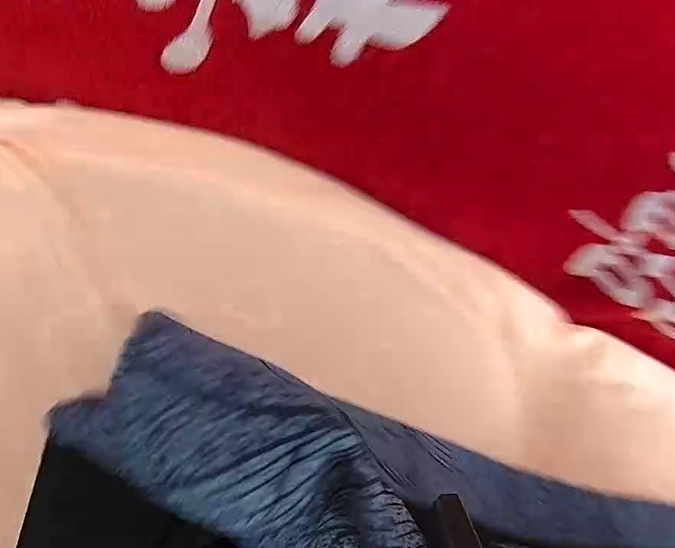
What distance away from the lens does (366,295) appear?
27.0 cm

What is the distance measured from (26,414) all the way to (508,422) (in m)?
0.262

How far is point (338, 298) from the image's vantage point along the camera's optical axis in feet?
0.863

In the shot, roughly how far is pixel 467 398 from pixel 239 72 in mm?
225

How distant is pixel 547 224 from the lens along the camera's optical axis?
0.275 m

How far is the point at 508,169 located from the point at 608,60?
9.0 cm

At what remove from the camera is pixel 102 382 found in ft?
0.631

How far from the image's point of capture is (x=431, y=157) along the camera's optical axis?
0.859ft

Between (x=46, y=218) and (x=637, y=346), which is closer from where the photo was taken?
(x=46, y=218)

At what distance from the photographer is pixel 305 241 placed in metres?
0.277

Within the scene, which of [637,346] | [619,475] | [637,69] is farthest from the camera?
[637,346]

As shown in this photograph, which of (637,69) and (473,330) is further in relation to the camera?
(473,330)

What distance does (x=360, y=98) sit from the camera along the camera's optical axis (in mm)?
245

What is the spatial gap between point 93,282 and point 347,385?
14.3 cm

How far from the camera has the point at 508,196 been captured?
0.268 m

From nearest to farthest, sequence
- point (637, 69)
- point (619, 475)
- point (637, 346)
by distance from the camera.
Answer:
point (637, 69), point (619, 475), point (637, 346)

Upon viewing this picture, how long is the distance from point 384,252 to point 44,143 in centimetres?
23.9

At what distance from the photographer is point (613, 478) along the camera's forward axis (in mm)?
259

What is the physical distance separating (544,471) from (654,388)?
0.467 feet

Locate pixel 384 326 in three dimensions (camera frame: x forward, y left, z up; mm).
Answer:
(263, -26, -29)

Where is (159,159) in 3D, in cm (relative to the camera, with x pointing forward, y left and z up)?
(27.8, 11.0, 7.7)

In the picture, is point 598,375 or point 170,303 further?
point 598,375

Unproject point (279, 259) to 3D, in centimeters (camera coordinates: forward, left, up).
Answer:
(26.5, 3.3, 0.9)
